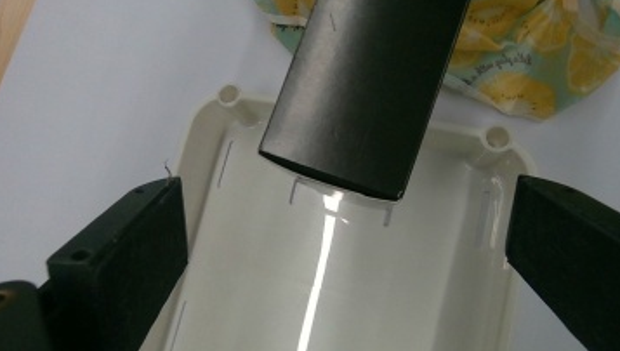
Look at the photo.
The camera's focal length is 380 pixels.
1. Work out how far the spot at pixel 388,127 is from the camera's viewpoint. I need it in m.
0.115 m.
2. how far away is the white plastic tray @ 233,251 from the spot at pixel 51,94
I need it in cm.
22.2 cm.
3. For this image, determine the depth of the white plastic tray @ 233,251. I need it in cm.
25.7 cm.
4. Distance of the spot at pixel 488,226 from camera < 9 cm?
No.
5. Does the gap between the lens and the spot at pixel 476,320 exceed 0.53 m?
No.
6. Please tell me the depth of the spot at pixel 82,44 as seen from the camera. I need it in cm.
32.6 cm.
